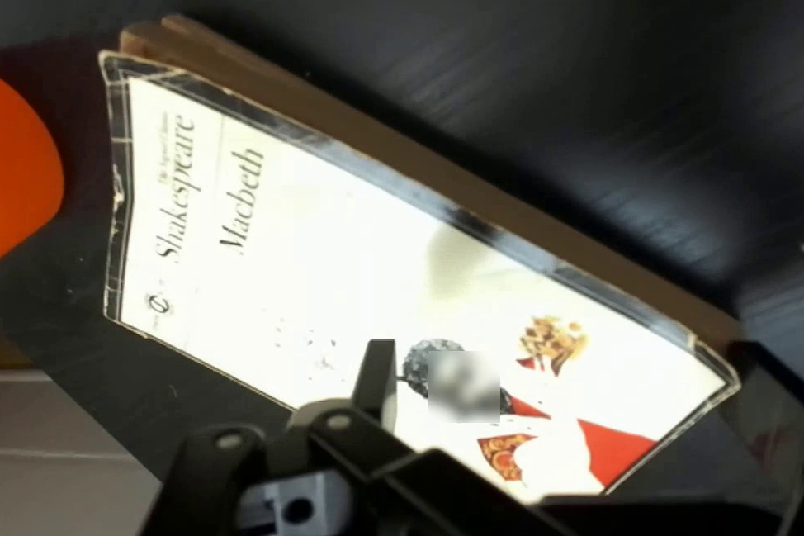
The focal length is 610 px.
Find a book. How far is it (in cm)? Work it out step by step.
Position in the image: (309, 240)
Edge pixels: (112, 148), (664, 444)
Span in pixels = √((664 − 112)² + (444 − 148)²) = 626 px
Real span ≈ 17.4 cm
Depth = focal length × real span / span in pixels = 610 × 17.4 / 626 = 17.0 cm
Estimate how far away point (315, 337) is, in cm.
18.9
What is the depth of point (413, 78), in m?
0.156
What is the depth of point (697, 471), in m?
0.200
